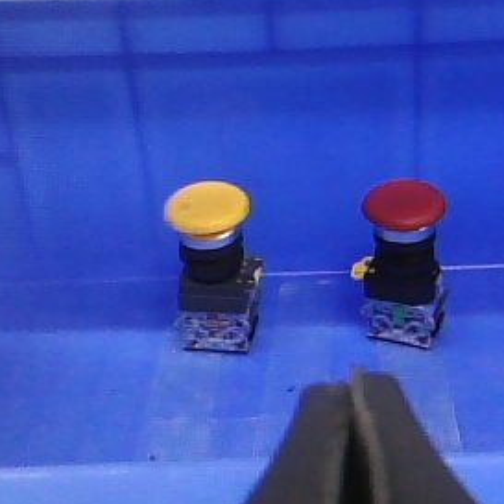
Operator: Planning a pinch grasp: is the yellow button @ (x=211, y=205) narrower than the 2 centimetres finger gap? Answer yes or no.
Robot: No.
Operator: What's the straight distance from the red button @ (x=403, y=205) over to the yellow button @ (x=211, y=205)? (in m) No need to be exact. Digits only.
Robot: 0.08
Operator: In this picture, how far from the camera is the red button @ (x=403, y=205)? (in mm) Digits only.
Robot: 396
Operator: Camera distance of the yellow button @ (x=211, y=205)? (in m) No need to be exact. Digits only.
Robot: 0.40
